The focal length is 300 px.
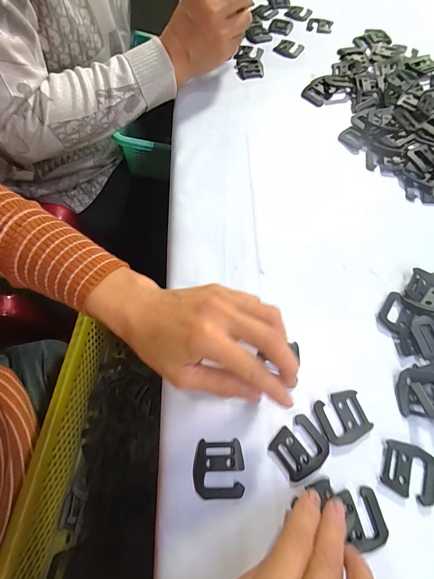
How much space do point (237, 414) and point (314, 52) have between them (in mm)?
545

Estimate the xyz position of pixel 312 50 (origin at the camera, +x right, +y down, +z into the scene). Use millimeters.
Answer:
(152, -378, 476)

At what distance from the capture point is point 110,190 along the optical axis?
56.6cm

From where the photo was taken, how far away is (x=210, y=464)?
0.228 metres

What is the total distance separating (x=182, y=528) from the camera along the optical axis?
21.6 centimetres

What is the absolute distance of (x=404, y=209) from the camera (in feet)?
1.110

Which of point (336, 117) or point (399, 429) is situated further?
point (336, 117)

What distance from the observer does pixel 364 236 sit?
1.059 ft

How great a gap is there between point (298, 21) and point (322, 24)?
4.1 cm

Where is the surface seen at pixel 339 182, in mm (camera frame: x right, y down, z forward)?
(147, -128, 360)

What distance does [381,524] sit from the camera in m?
0.213

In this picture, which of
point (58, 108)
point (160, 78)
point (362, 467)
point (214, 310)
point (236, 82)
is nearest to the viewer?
point (214, 310)

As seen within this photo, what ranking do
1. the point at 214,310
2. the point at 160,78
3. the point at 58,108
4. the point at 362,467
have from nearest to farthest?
the point at 214,310 < the point at 362,467 < the point at 58,108 < the point at 160,78

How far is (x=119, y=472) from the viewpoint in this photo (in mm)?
369

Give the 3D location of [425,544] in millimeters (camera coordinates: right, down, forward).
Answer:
(146, 178, 210)

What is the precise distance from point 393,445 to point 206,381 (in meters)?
0.158

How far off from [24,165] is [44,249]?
35.6 centimetres

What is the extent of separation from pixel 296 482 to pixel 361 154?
14.43 inches

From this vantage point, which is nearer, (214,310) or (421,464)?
(214,310)

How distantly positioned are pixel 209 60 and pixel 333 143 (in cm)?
19.4

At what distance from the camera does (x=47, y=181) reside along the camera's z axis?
1.719 feet

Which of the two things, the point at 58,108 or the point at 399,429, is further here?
the point at 58,108

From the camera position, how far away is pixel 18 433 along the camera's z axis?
34.3cm
